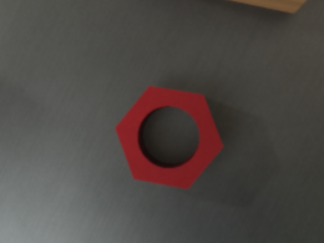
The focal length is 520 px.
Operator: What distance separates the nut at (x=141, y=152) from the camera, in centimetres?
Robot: 17.8 centimetres
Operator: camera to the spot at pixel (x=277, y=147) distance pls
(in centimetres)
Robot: 19.1 centimetres
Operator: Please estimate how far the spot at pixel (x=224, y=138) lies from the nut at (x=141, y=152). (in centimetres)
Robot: 3.4 centimetres
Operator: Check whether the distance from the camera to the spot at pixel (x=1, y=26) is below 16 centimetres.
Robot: no
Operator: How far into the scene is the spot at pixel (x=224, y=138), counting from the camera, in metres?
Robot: 0.192 metres
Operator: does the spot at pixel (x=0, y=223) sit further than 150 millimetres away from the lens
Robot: yes
